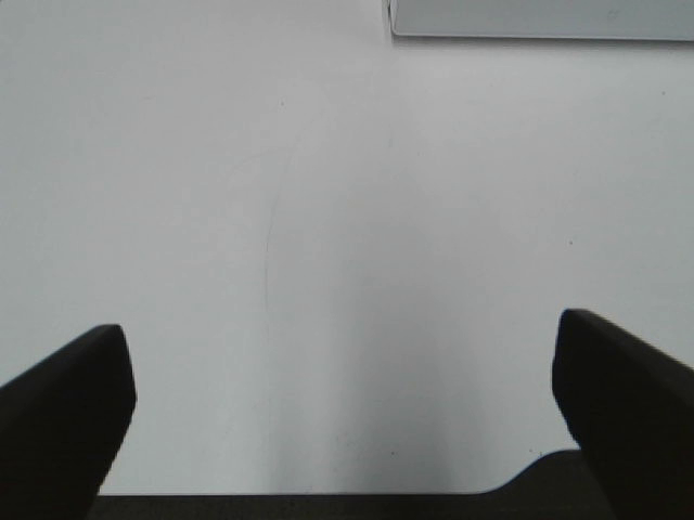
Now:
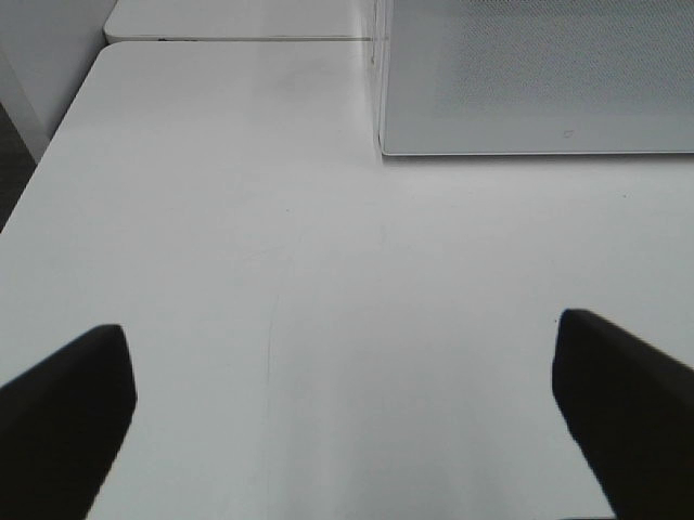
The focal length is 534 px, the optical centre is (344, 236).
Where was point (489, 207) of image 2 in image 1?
[512, 103]
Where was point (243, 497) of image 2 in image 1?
[248, 422]
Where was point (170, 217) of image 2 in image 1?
[151, 109]
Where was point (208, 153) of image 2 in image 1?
[189, 26]
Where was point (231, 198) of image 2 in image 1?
[219, 87]
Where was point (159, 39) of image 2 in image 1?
out of view
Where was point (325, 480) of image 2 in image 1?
[330, 405]
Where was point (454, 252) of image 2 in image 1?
[470, 159]
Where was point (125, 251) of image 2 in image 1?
[103, 151]
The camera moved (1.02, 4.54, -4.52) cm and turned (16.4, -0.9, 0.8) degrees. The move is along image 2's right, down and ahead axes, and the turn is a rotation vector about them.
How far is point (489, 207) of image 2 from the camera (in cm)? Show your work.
Same point in image 1: (512, 103)
Lens distortion: small
Corrected for the turn = (512, 103) rotated by (-16.4, 0.9, -0.8) degrees = (515, 256)
Disparity in y = 256 - 207 = 49 px
Pixels from centre = 256 - 236 = 20 px
Depth = (focal length · move down - pixels from centre · move ahead) / disparity = (534 · 4.54 - 20 · (-4.52)) / 49 = (2424.36 - (-90.4)) / 49 = 2514.76 / 49 = 51.3 cm
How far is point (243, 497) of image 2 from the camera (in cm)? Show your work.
Same point in image 1: (248, 422)
Lens distortion: small
Corrected for the turn = (248, 422) rotated by (-16.4, 0.9, -0.8) degrees = (246, 619)
Disparity in y = 619 - 497 = 122 px
Pixels from centre = 619 - 236 = 383 px
Depth = (focal length · move down - pixels from centre · move ahead) / disparity = (534 · 4.54 - 383 · (-4.52)) / 122 = (2424.36 - (-1731.16)) / 122 = 4155.52 / 122 = 34.1 cm
